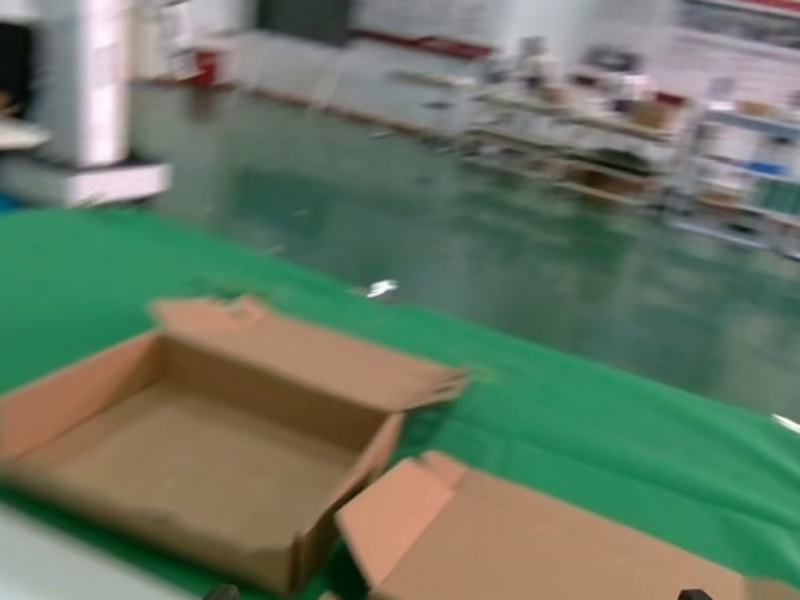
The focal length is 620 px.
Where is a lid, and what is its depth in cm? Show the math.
Pixel: (381, 379)
Endpoints: (158, 301), (450, 400)
Size in pixels = √((450 - 158)² + (400 - 301)²) = 308 px
Real size ≈ 31.1 cm
Depth = focal length × real size / size in pixels = 620 × 31.1 / 308 = 62.6 cm
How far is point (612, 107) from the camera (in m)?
5.699
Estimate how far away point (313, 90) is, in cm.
635.5
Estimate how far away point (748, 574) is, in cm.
49.8
